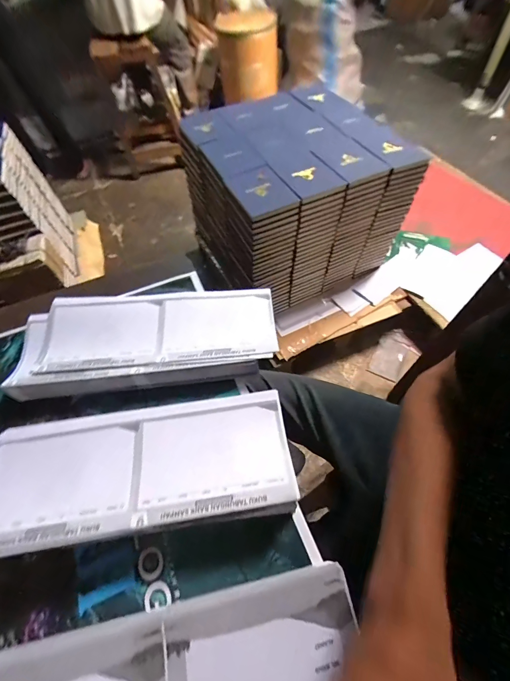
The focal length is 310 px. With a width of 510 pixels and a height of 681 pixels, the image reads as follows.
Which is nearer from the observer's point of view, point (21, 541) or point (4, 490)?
point (21, 541)

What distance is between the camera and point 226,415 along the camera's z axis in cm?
34.4

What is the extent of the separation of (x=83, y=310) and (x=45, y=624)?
1.123 ft

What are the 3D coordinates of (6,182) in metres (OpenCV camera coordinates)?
(-0.882, -0.558, 1.110)

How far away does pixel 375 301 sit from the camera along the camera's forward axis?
1357 mm

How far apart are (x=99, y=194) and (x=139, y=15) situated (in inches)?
36.83

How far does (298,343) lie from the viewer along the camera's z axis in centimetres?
116.2

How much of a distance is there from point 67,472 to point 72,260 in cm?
142.1

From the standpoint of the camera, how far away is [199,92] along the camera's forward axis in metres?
2.164

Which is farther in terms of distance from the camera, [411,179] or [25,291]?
[25,291]

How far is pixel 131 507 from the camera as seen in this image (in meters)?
0.293

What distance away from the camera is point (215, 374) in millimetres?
394

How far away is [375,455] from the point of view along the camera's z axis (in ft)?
1.524

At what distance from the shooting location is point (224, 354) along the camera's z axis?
393mm

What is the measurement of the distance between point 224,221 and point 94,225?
1095 millimetres

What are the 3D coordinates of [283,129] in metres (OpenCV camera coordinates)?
(0.109, -0.801, 1.191)

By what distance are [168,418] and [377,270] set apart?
122.8 cm

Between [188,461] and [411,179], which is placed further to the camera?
[411,179]

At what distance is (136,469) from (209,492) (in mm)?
80

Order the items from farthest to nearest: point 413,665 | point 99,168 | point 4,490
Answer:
1. point 99,168
2. point 4,490
3. point 413,665

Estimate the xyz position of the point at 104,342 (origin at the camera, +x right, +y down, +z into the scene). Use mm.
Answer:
(-199, 3, 414)

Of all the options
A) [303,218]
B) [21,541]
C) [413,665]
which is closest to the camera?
[413,665]

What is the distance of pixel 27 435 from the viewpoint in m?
0.343
